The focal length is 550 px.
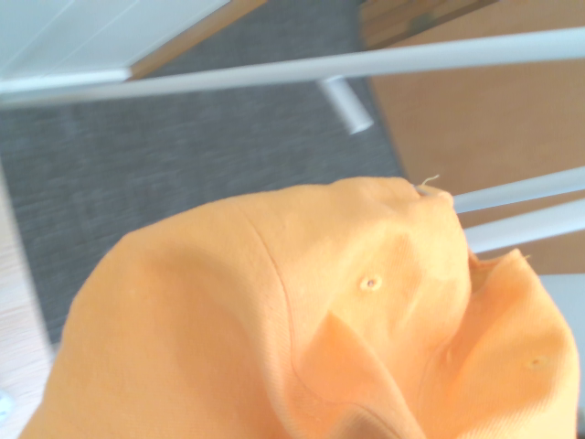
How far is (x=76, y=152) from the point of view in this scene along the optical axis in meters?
1.250

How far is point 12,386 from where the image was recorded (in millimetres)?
450

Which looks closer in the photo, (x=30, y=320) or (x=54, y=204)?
(x=30, y=320)

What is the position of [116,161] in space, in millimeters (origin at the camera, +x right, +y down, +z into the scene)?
(-418, -125, 1315)

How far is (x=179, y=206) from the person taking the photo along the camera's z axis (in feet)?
4.702

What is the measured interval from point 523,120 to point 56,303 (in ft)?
4.904

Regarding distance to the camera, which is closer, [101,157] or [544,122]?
[101,157]

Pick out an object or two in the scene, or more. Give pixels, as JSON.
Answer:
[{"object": "orange fabric", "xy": [302, 339]}]

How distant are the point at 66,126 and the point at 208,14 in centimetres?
44.1

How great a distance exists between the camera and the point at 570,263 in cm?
197.7

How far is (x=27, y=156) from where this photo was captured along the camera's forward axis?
3.877ft

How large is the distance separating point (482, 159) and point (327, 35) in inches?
27.55

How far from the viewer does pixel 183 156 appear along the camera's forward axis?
1452mm

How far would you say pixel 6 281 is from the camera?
0.449m

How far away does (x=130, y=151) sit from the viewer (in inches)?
52.84

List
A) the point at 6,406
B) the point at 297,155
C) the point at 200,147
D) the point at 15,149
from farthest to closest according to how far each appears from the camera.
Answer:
the point at 297,155, the point at 200,147, the point at 15,149, the point at 6,406

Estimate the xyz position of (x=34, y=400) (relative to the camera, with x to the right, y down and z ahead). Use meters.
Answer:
(-0.213, 0.153, 0.460)

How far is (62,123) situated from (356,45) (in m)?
1.181
